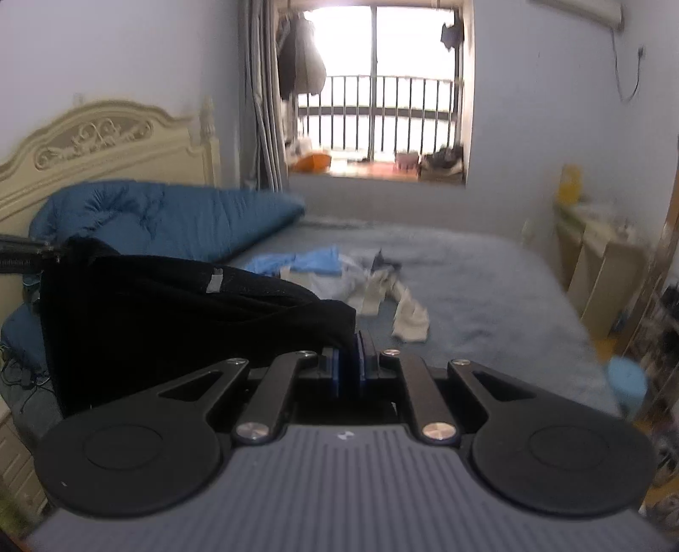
Query: If I drew a straight line from point <510, 235> to point <405, 70>, how long would it be? (in cm)
Result: 183
Query: If I drew a straight line from point <393, 119> to point <368, 89>, how long would it be? (in cm)
Result: 39
Query: If I drew a straight line from point <267, 214> to point <453, 259>, how long would it be? (in cm)
Result: 101
Query: Can you tell me whether point <368, 89> or point <267, 214> is closer to the camera?
Result: point <267, 214>
Query: depth check: point <393, 119> vs point <453, 259>, which is farther
Result: point <393, 119>
Query: What's the depth to point <405, 70>? (in cm)
Result: 252
